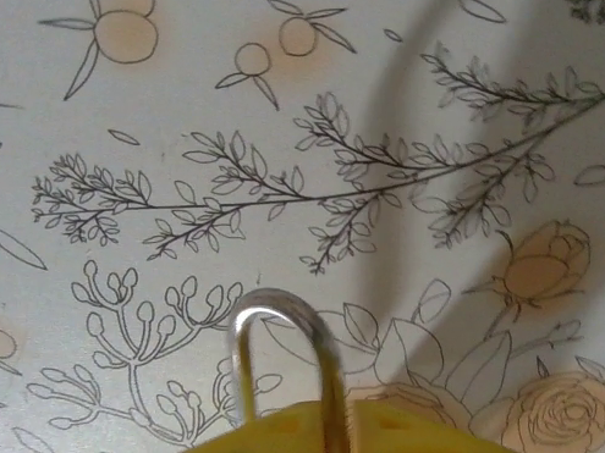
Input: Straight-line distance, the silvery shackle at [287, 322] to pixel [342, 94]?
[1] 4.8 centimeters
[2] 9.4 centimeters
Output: [1] 4.8 centimeters
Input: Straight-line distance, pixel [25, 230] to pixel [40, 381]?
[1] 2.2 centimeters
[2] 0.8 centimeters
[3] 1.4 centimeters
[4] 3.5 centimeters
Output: [4] 3.5 centimeters
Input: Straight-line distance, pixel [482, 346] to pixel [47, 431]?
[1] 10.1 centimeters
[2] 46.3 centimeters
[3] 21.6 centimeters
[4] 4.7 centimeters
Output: [1] 10.1 centimeters
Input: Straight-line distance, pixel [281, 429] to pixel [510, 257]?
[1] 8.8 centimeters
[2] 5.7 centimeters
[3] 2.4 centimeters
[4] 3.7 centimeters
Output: [2] 5.7 centimeters
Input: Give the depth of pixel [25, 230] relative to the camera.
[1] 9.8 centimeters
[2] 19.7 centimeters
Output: [1] 9.8 centimeters
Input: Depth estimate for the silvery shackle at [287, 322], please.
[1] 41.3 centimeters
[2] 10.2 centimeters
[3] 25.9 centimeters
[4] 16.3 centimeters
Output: [2] 10.2 centimeters
